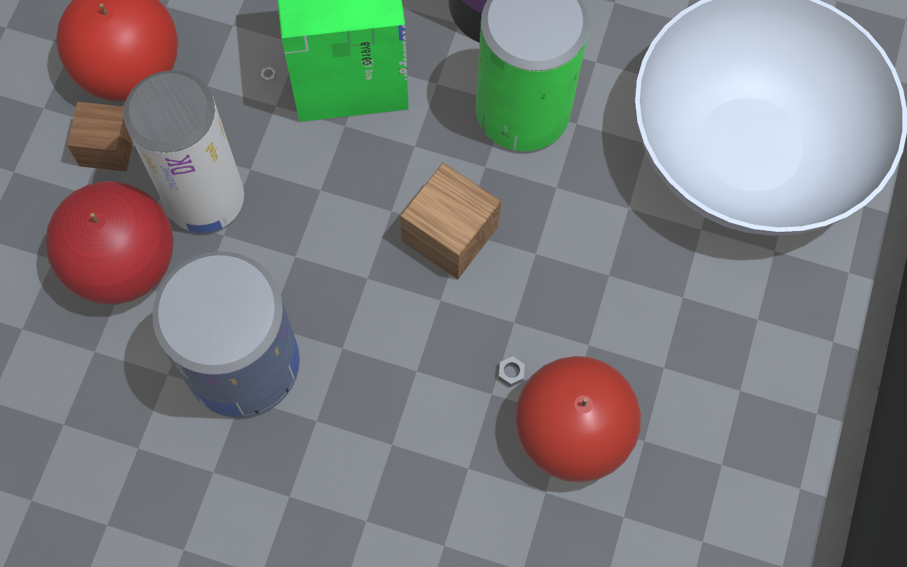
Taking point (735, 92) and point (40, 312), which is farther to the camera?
point (735, 92)

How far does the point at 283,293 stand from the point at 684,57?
0.32 m

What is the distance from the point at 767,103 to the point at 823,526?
0.75m

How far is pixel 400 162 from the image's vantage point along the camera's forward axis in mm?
902

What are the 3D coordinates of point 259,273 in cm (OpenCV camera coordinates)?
(-11.1, -0.6, 75.7)

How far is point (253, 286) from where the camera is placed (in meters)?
0.75

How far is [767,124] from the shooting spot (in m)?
0.91

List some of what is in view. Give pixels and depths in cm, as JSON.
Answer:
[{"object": "can", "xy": [528, 69], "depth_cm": 79.4}, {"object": "nut", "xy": [514, 363], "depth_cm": 84.8}]

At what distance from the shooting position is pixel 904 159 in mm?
1671

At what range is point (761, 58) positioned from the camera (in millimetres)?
915

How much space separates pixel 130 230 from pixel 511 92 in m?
0.25

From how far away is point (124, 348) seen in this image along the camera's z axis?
855mm

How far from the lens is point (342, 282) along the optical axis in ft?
2.86

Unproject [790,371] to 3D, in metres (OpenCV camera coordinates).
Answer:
(0.219, 0.057, 0.855)

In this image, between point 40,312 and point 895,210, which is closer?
point 40,312

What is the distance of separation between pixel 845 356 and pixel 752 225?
0.374ft

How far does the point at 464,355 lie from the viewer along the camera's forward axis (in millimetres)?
856
